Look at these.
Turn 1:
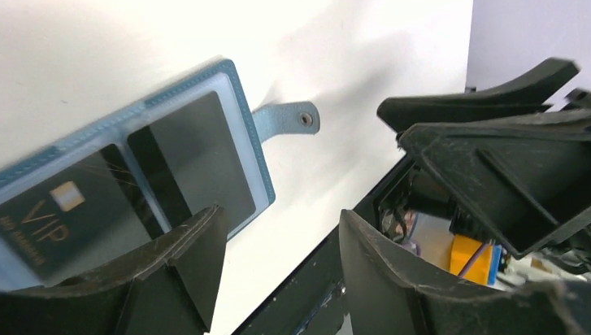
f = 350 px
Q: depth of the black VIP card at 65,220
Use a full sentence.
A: Looking through the camera, the black VIP card at 65,220 is about 14.4 cm away.
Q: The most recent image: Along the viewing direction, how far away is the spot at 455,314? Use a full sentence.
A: The distance between the lens and the spot at 455,314 is 4.3 cm.
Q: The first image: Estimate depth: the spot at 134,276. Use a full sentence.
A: The z-distance from the camera to the spot at 134,276 is 7.5 cm.
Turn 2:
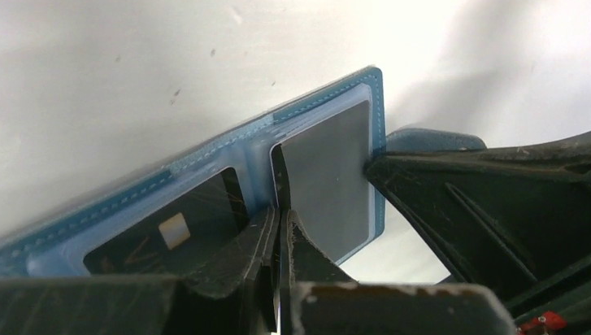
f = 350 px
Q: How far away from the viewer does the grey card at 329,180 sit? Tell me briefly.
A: The depth of the grey card at 329,180 is 16.2 cm.
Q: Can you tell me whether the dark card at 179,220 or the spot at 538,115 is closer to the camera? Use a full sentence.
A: Out of the dark card at 179,220 and the spot at 538,115, closest to the camera is the dark card at 179,220.
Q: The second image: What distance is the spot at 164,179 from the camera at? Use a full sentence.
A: The camera is separated from the spot at 164,179 by 11.5 cm.
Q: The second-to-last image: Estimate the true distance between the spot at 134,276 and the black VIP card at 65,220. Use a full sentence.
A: As the crow flies, the spot at 134,276 to the black VIP card at 65,220 is 9.2 cm.
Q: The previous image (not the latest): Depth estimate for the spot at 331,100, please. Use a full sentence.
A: The photo places the spot at 331,100 at a depth of 29.9 cm.
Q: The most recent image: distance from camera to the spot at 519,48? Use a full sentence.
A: The distance from the camera to the spot at 519,48 is 22.9 cm.
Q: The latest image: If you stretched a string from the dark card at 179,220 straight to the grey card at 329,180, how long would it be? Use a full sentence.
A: In the real scene, the dark card at 179,220 and the grey card at 329,180 are separated by 7.0 cm, point to point.
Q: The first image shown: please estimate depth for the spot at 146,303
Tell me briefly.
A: The depth of the spot at 146,303 is 7.0 cm.
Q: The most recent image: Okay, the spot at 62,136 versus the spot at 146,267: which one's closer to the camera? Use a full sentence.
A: Comparing the spot at 62,136 with the spot at 146,267, the nearer to the camera is the spot at 62,136.
